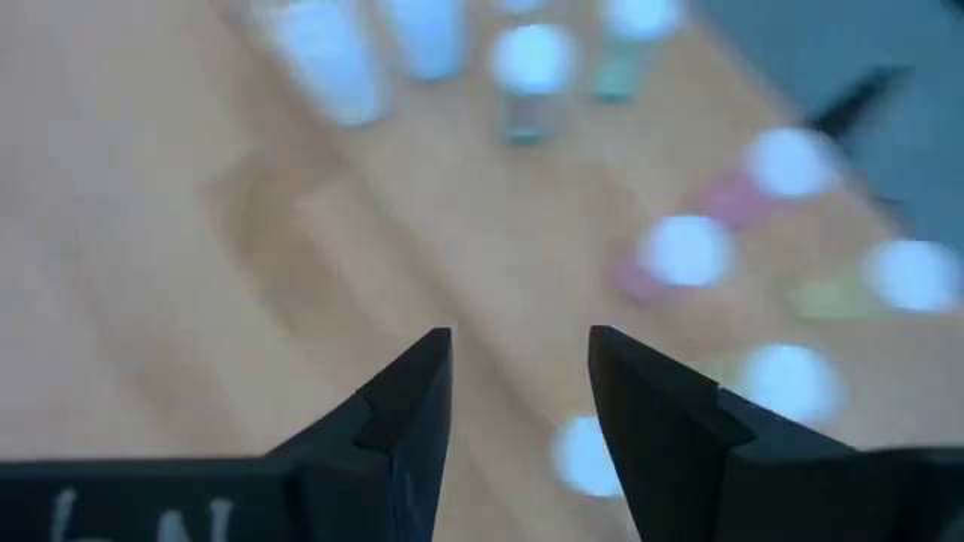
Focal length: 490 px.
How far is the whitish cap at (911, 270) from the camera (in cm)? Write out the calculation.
Actual size ~ 2.6 cm
Opposite edges: (911, 240), (911, 310)
Apparent size = 310 - 240 = 70 px
Depth = focal length * actual size / apparent size = 490 * 2.6 / 70 = 18.2 cm
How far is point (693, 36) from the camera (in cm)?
25.3
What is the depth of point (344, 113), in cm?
24.3
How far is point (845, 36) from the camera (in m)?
0.291
